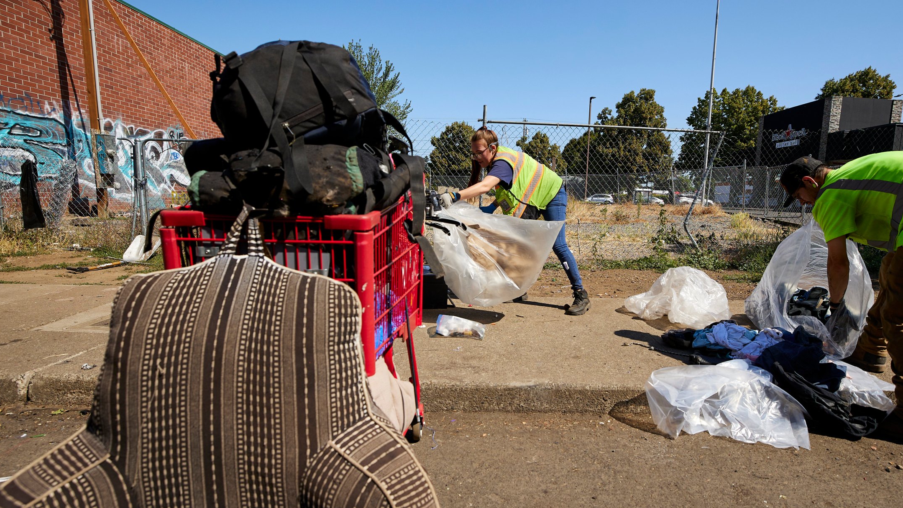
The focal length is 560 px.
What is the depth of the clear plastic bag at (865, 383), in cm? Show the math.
Edges: (835, 361), (892, 410)
Real span ≈ 43.7 cm
Span in the image = √((892 - 835)² + (410 - 361)²) = 75 px
Distance from the camera = focal length × real span / span in the image = 560 × 43.7 / 75 = 326.3 cm
